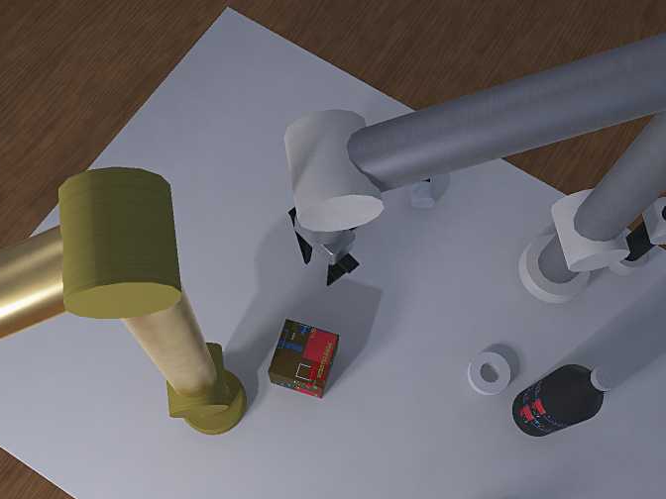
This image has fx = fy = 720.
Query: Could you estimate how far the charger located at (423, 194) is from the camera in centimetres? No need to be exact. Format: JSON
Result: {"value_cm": 121}
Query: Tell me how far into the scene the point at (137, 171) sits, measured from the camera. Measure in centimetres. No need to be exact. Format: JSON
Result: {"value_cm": 48}
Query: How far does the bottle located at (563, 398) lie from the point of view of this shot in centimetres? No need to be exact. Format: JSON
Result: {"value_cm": 92}
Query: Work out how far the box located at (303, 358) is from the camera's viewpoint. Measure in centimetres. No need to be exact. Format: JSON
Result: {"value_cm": 106}
